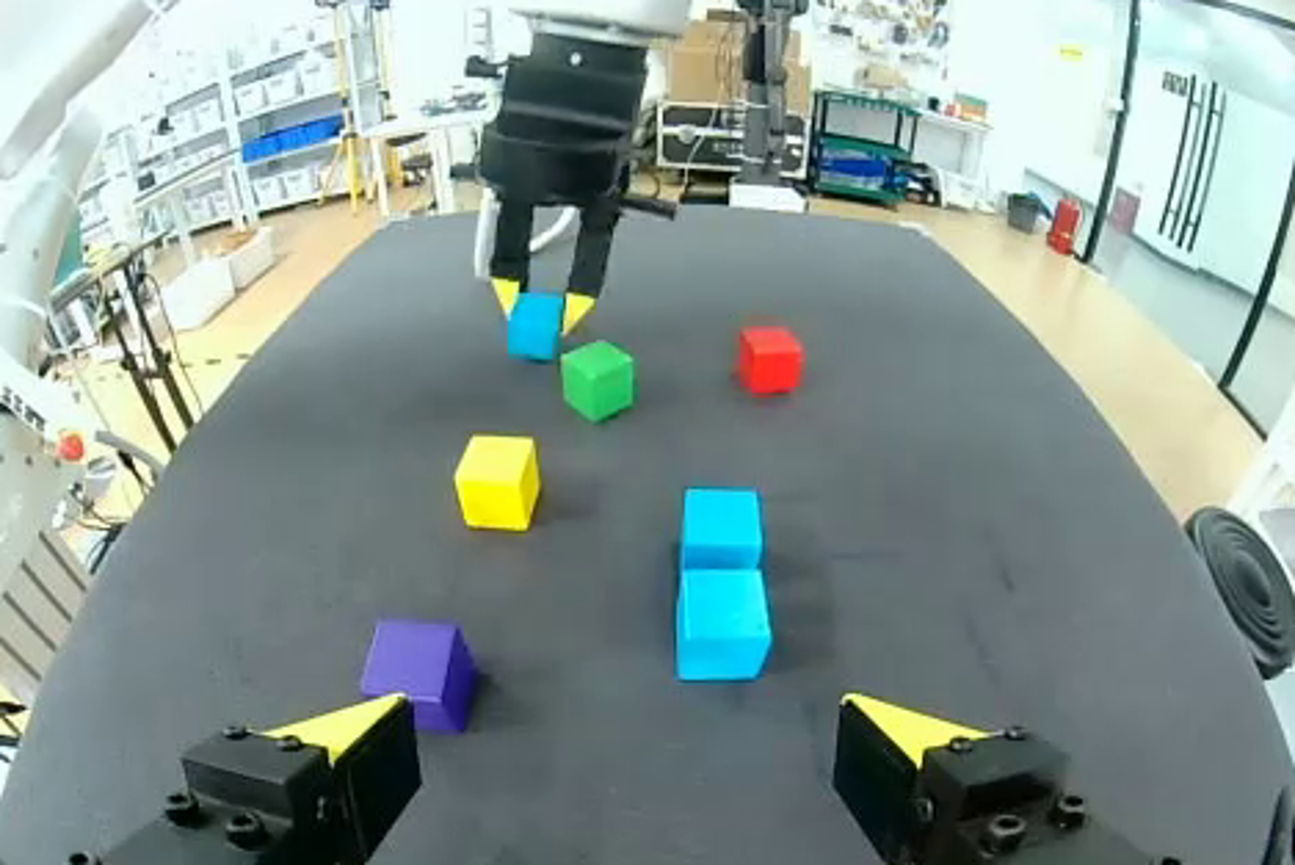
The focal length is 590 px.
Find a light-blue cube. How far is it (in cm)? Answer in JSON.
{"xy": [724, 617], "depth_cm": 19.7}
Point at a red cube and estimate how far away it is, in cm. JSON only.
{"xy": [768, 346], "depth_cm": 33.2}
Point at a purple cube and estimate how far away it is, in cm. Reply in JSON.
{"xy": [418, 659], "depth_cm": 18.0}
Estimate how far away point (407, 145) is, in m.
3.056
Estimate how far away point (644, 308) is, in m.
0.426
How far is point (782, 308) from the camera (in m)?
0.435
